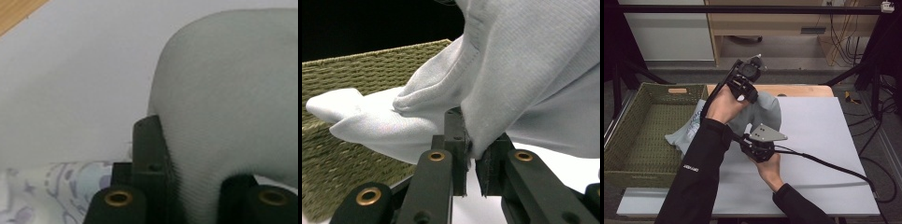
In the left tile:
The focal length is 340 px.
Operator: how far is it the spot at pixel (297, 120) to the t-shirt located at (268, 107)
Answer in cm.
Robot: Somewhere around 0.8 cm.
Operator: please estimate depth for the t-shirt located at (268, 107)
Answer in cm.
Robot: Looks like 8.9 cm.
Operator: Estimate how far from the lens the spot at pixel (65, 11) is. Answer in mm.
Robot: The depth is 391 mm.
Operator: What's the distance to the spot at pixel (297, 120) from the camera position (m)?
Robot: Depth: 0.089 m.
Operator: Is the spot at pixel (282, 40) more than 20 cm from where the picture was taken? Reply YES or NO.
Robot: NO.
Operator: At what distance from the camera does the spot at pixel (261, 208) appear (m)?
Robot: Somewhere near 0.070 m.
